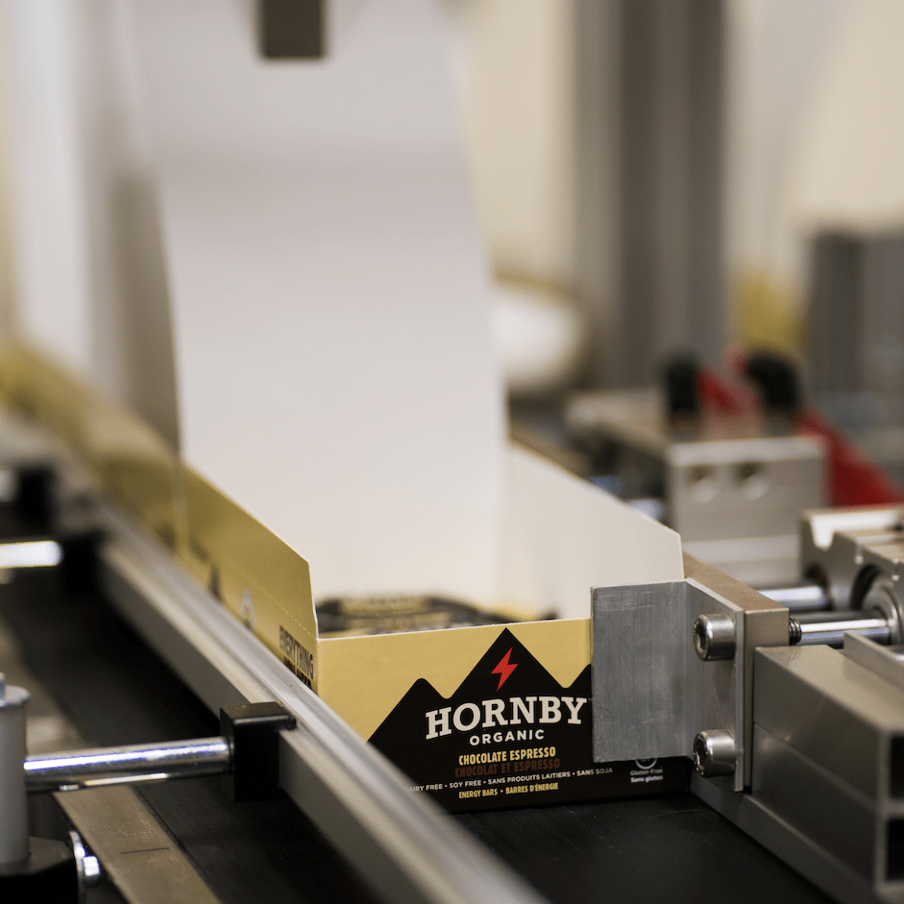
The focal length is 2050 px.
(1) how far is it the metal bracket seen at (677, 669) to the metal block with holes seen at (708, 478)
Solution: 0.331 meters
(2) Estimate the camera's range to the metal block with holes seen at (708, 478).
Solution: 1.073 meters
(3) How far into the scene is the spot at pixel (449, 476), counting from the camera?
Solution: 1.057 meters
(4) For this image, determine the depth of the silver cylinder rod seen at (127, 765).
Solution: 0.711 meters
